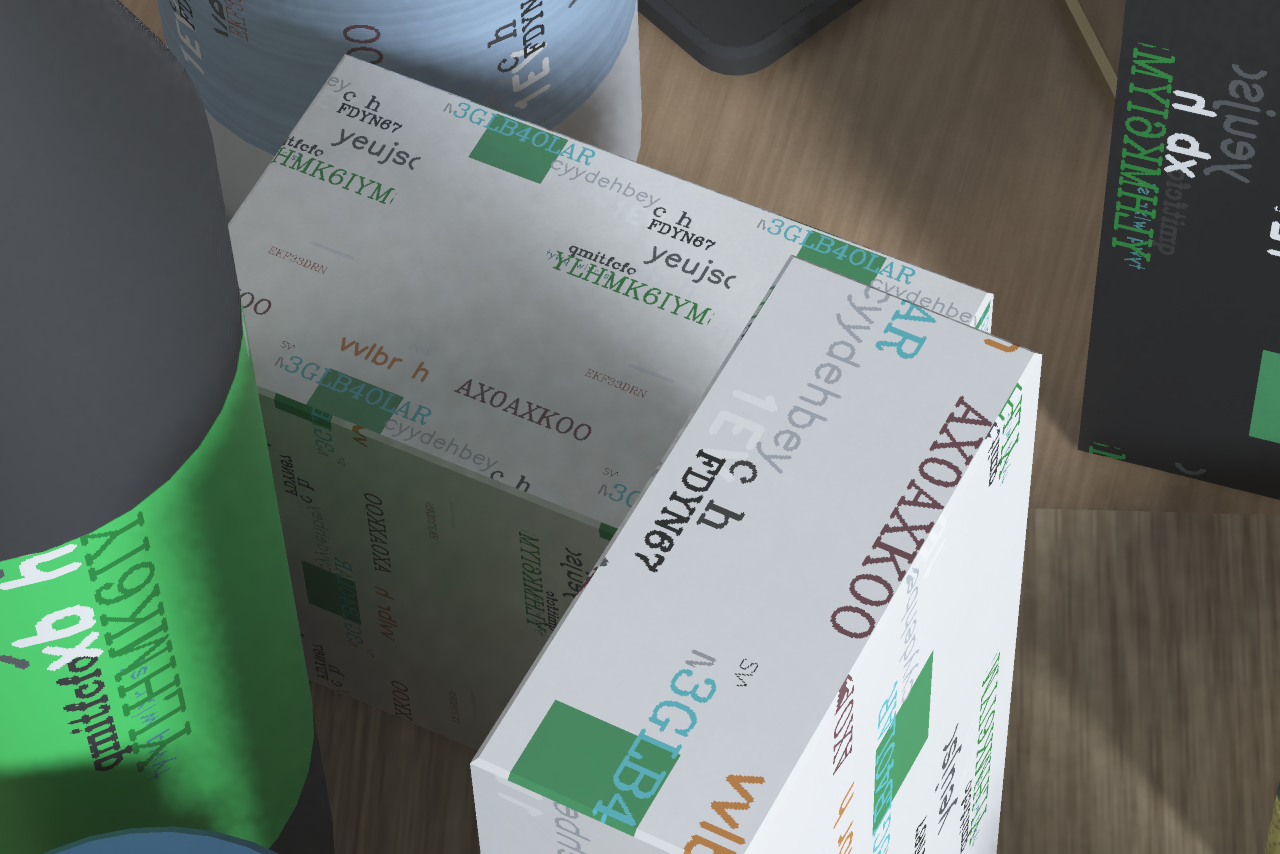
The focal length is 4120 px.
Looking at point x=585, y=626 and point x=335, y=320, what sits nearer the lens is point x=585, y=626.
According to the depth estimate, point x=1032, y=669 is 28.4 inches from the camera.
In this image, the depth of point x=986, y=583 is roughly 22.0 inches.
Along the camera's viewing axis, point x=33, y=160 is 20.4 inches out.
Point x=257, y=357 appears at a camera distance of 25.8 inches.
